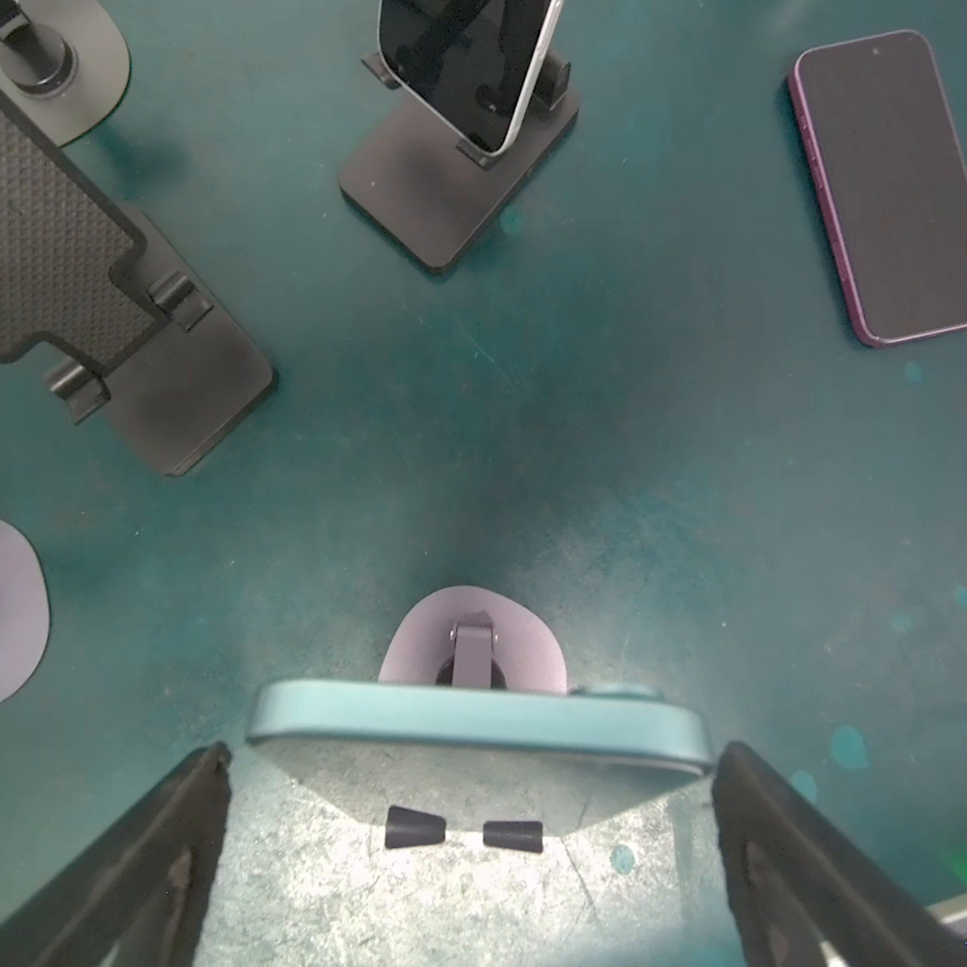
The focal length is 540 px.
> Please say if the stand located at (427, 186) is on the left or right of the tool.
left
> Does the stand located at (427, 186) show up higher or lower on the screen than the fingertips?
higher
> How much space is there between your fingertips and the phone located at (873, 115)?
about 0.346 m
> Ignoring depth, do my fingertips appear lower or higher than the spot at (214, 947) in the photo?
higher
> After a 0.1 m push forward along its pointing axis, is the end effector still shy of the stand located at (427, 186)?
yes
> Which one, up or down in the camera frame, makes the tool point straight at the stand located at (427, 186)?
up
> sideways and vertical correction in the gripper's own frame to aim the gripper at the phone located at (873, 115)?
0.205 m right; 0.113 m up
